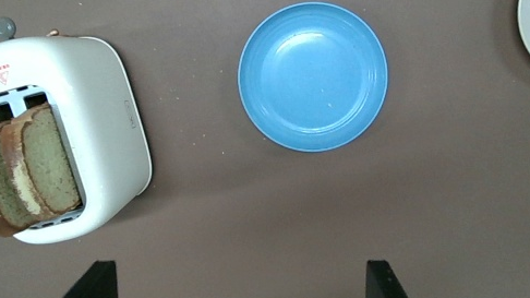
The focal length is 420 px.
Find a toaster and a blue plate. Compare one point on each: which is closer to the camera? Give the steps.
Toaster: at (17, 74), depth ≈ 43.3 cm
Blue plate: at (313, 66), depth ≈ 57.7 cm
Comparison: 43.3 < 57.7
Closer: toaster
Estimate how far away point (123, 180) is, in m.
0.499
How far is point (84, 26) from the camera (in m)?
0.585
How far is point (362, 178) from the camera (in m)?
0.604
